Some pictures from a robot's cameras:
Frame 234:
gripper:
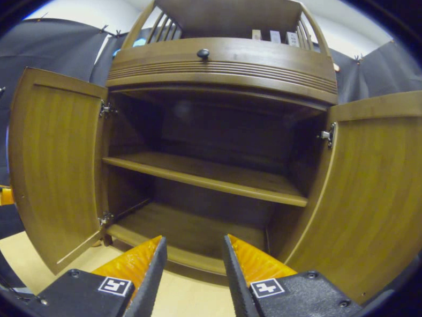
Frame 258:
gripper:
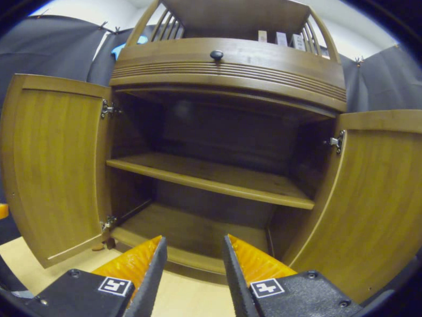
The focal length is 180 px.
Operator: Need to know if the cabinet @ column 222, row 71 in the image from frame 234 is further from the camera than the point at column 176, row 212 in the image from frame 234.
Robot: No.
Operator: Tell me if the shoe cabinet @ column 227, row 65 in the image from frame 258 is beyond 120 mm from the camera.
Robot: Yes.
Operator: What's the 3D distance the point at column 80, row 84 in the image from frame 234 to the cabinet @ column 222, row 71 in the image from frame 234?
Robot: roughly 328 mm
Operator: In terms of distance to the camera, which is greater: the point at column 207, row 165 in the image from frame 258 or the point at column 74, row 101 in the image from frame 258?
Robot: The point at column 207, row 165 in the image from frame 258 is further.
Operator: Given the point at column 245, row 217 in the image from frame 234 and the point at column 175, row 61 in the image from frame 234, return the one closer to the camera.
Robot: Going with the point at column 175, row 61 in the image from frame 234.
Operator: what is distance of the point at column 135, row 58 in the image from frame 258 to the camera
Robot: Looks like 332 mm.
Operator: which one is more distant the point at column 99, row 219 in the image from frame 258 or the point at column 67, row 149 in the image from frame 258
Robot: I think the point at column 99, row 219 in the image from frame 258.
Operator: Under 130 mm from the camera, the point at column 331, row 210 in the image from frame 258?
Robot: No.
